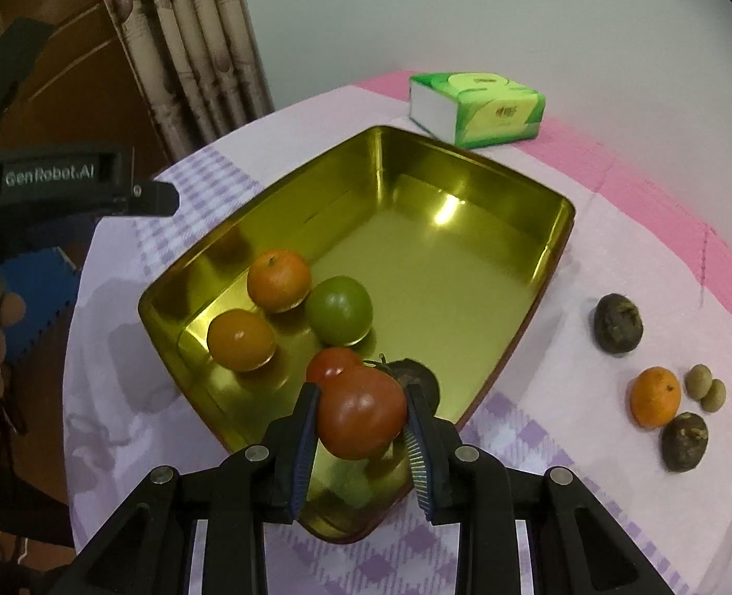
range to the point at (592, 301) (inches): 7.4
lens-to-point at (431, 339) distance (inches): 7.2
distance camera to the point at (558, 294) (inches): 7.6
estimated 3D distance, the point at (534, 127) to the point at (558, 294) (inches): 9.5
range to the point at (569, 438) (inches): 5.5
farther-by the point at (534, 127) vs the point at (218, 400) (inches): 5.4
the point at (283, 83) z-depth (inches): 33.7
